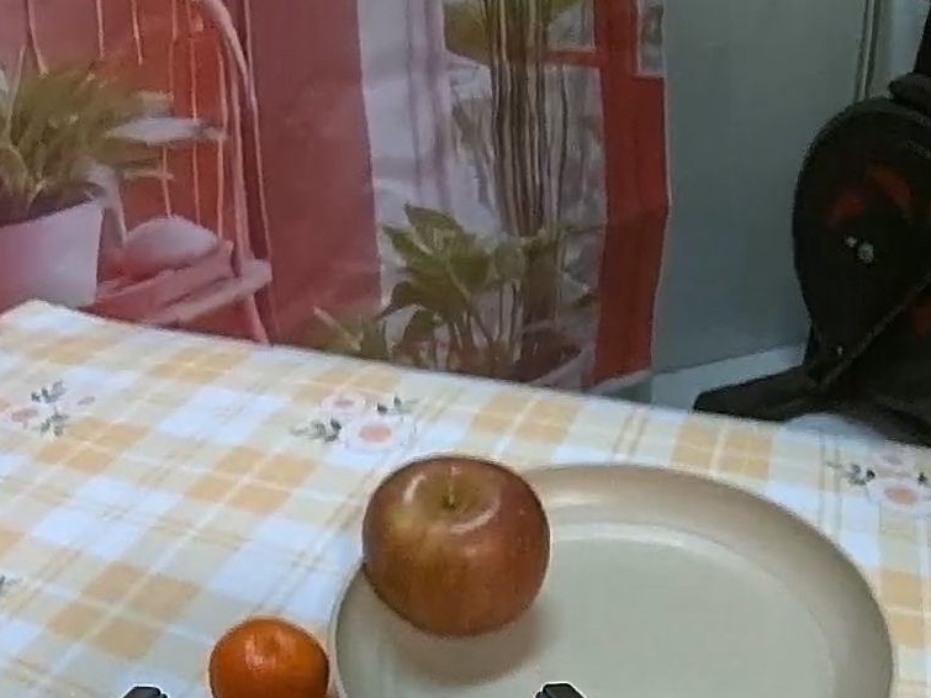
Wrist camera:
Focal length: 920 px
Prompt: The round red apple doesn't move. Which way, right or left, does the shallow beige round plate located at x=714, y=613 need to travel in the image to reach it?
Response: left

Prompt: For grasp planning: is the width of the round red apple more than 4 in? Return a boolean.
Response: false

